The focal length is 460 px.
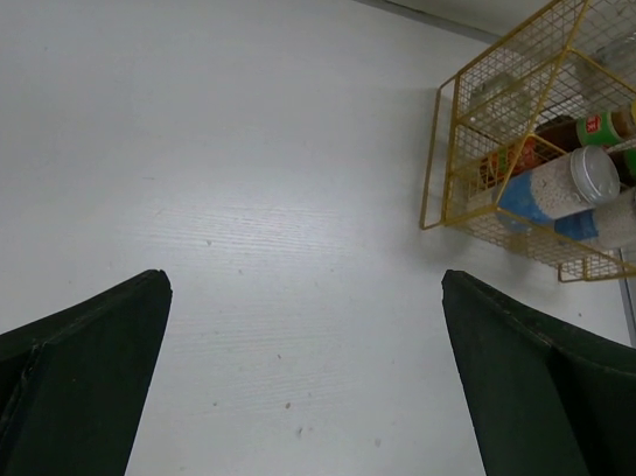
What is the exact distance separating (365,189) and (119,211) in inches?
10.47

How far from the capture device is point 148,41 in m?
0.455

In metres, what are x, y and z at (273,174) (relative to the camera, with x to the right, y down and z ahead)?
(-0.047, -0.067, 0.484)

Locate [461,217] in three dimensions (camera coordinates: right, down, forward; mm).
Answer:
(161, -23, 511)

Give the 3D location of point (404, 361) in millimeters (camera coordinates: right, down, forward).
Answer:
(95, 136, 504)

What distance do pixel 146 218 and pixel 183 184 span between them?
0.160ft

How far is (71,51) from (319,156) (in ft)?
0.859

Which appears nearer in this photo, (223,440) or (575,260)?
(223,440)

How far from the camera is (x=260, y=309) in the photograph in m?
0.447

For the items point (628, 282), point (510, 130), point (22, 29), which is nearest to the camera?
point (22, 29)

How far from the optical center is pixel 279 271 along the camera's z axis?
0.463m

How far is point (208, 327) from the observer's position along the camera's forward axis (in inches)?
16.60

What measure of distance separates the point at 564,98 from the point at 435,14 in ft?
0.832

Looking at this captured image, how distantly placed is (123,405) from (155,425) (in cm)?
30.6

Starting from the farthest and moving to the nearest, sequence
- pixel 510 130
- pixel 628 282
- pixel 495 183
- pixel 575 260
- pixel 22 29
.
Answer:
1. pixel 628 282
2. pixel 575 260
3. pixel 510 130
4. pixel 495 183
5. pixel 22 29

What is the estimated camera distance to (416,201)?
0.561m

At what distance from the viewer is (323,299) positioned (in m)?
0.478

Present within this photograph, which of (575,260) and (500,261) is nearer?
(500,261)

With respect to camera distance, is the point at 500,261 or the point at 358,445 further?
the point at 500,261

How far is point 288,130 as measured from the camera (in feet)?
1.652

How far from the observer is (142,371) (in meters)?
0.129

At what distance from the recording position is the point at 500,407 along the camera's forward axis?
4.08 inches

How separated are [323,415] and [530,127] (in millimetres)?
353
